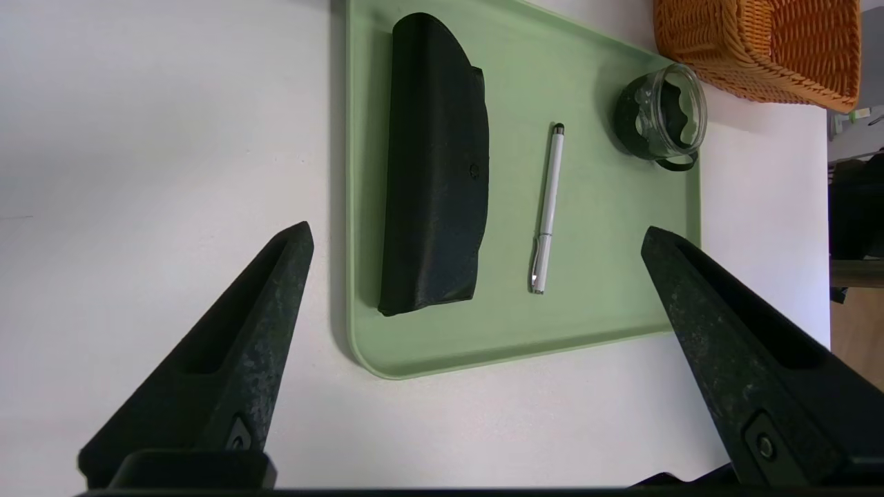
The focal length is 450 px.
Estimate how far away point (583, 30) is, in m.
0.374
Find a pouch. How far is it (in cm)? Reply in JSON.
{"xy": [436, 172], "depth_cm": 25.5}
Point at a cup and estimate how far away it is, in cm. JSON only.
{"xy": [662, 114], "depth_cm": 39.1}
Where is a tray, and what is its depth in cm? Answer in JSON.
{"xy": [518, 332], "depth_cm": 33.8}
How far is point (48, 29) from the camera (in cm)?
19.8
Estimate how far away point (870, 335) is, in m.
1.538
